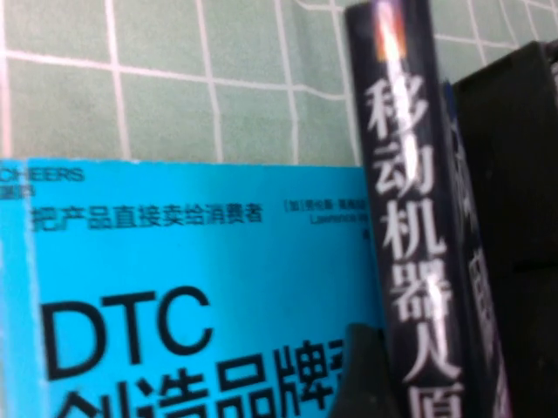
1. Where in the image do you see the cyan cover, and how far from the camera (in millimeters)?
(x=174, y=287), 171 mm
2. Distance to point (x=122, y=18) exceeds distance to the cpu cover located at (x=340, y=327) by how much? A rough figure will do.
This photo doesn't show any cpu cover.
